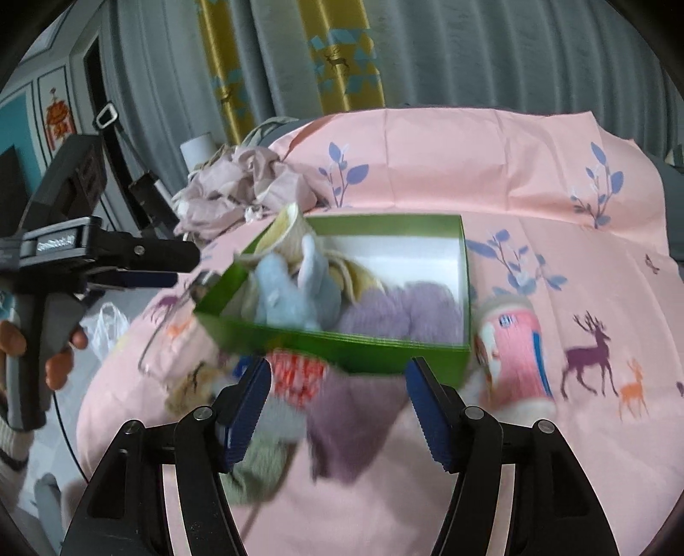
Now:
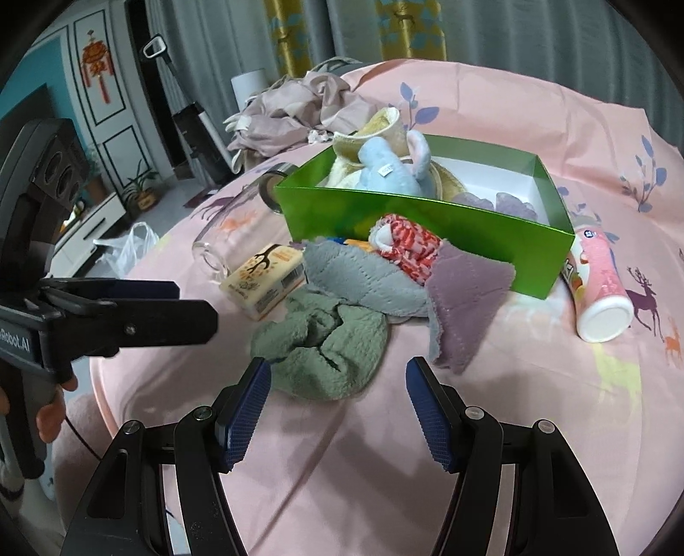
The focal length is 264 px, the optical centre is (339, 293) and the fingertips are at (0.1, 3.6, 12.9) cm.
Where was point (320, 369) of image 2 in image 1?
[228, 487]
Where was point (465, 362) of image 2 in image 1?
[353, 476]
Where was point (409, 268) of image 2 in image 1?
[291, 405]
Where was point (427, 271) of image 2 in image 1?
[307, 406]
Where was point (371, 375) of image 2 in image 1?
[275, 485]
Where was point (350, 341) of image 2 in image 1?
[255, 459]
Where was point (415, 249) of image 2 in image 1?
[295, 387]
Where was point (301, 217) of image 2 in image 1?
[219, 336]
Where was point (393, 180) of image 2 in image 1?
[282, 308]
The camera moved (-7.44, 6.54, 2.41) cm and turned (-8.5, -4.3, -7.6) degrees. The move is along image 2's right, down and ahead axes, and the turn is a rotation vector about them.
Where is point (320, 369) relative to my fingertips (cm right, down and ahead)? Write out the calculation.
Match in image 1: (228, 487)
Lens distortion: too large to triangulate
Depth ~ 14.2 cm
Right of the camera = (x - centre x) * depth / focal length = (320 - 339) * 14.2 / 264 = -1.0 cm
Down from the camera = (y - centre y) * depth / focal length = (369 - 293) * 14.2 / 264 = 4.1 cm
Offset = (right, down, depth) - fingertips = (-1.0, 4.1, 14.2) - (0.1, 3.6, 12.9) = (-1.1, 0.5, 1.3) cm
Would closing now pinch that exact spot? maybe
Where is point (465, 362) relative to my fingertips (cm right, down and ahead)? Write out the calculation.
Match in image 1: (353, 476)
Lens distortion: too large to triangulate
Depth ~ 15.3 cm
Right of the camera ~ 8.2 cm
Down from the camera ~ 4.5 cm
Offset = (right, down, depth) - fingertips = (8.2, 4.5, 15.3) - (0.1, 3.6, 12.9) = (8.1, 0.9, 2.4) cm
Would closing now pinch that exact spot? no
